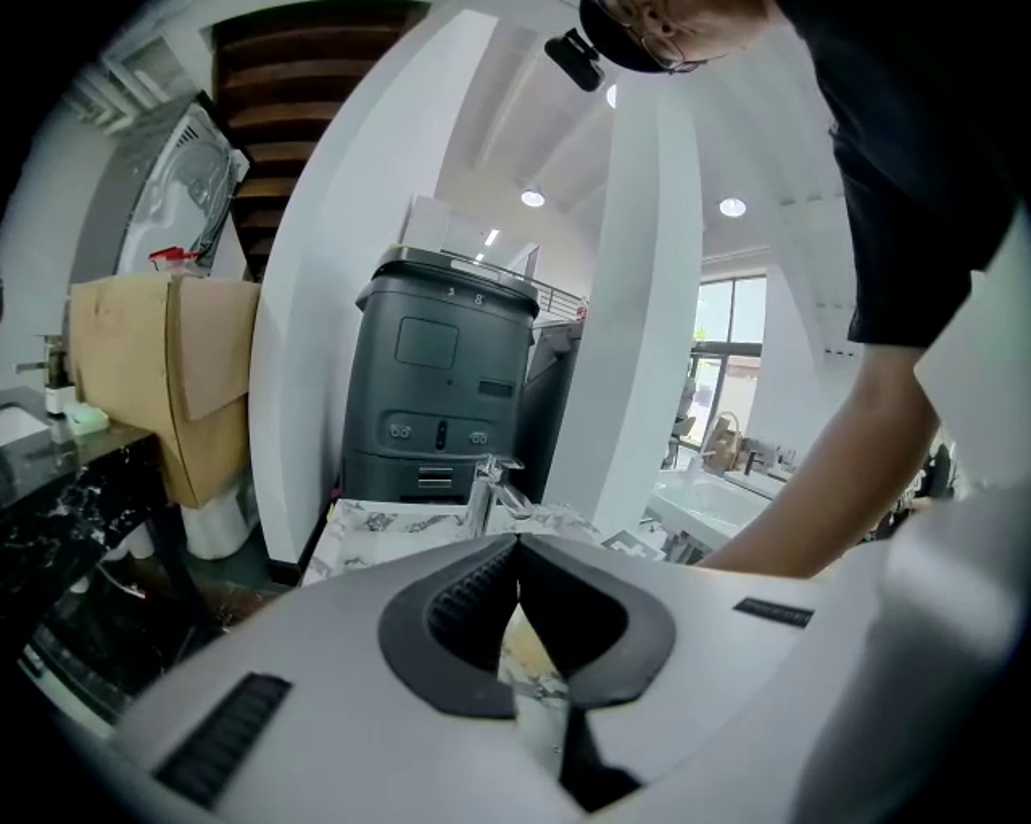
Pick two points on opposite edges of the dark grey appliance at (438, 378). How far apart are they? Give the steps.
Real span ≈ 50.3 cm
Edges: (353, 370), (521, 387)
Span in pixels = √((521 − 353)² + (387 − 370)²) = 169 px
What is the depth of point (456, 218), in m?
4.146
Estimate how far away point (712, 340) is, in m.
4.549
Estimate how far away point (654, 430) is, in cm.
56.7
